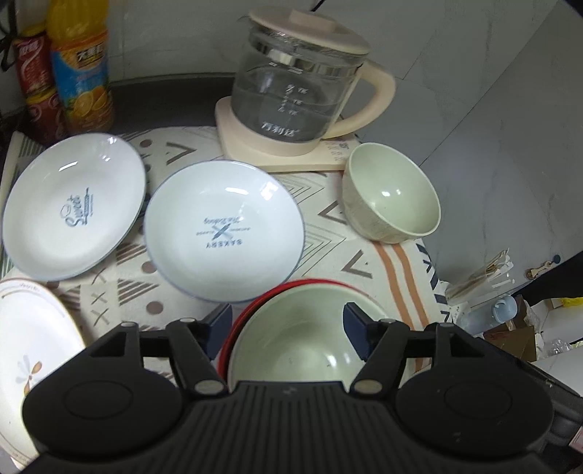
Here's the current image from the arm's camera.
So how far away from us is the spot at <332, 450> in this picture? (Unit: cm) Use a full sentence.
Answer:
Looking through the camera, the spot at <332, 450> is about 4.0cm away.
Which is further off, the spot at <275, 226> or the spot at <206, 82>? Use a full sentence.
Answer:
Given the spot at <275, 226> and the spot at <206, 82>, the farther one from the lens is the spot at <206, 82>.
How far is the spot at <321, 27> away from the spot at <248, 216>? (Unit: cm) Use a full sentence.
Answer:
A string stretched from the spot at <321, 27> to the spot at <248, 216> would measure 24.1cm.
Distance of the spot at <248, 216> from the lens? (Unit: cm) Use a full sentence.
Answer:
Looking through the camera, the spot at <248, 216> is about 31.5cm away.
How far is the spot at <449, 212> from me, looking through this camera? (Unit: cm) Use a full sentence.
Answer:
The scene depth at the spot at <449, 212> is 86.4cm.
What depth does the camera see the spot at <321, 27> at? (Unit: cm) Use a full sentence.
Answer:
The camera is separated from the spot at <321, 27> by 23.1cm.
